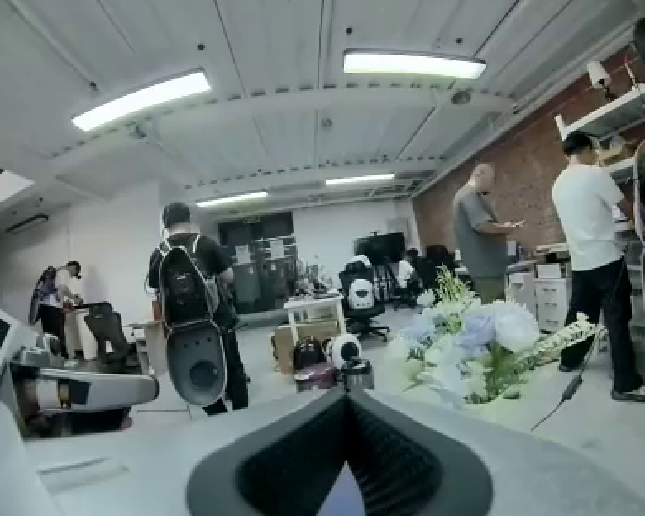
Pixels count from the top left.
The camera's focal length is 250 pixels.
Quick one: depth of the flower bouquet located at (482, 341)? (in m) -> 0.19
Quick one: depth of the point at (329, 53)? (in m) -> 1.86
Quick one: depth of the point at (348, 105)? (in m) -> 2.42
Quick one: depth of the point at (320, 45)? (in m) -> 1.76
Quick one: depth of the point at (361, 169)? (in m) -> 4.38
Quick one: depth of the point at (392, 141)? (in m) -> 3.65
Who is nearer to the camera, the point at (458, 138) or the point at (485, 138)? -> point at (485, 138)
